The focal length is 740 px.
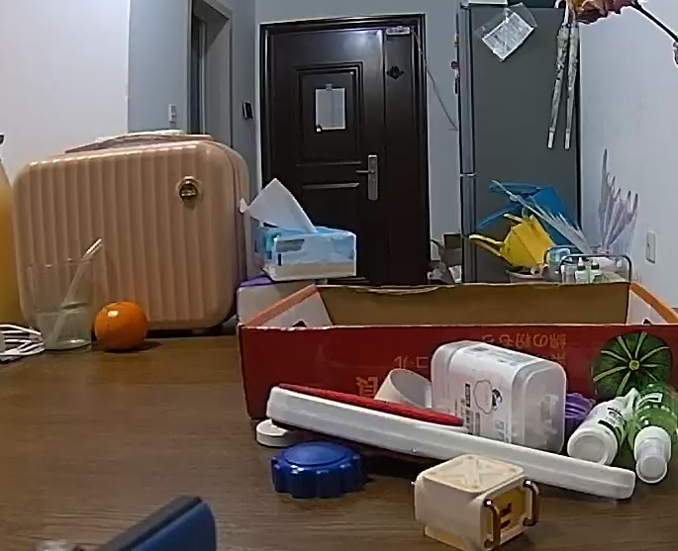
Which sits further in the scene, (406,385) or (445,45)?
(445,45)

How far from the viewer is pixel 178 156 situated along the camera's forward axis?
869mm

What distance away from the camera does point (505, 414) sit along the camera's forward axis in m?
0.416

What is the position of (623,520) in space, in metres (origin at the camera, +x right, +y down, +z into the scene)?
(0.140, 0.123, 0.334)

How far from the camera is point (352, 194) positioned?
5.135 meters

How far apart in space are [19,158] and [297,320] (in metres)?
2.886

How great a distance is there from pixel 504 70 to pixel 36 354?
112.90 inches

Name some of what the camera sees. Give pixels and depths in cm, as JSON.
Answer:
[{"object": "blue cap", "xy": [318, 469], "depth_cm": 40.1}, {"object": "cream cube", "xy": [476, 501], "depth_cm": 31.3}, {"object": "white bottle", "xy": [496, 392], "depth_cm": 41.9}, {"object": "long white case", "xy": [456, 434], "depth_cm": 39.9}, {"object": "red cardboard box", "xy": [357, 352], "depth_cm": 52.5}]

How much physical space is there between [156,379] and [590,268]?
179.8 centimetres

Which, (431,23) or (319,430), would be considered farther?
(431,23)

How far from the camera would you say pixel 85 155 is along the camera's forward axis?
902mm

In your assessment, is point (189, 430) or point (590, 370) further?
point (189, 430)

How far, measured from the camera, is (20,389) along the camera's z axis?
0.679m

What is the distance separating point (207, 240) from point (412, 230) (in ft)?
14.068

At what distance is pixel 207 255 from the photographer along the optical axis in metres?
0.879

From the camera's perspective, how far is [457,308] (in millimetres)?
725

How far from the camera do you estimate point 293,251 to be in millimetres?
849

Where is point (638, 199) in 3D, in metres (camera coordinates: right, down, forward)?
(0.960, -0.258, 2.238)
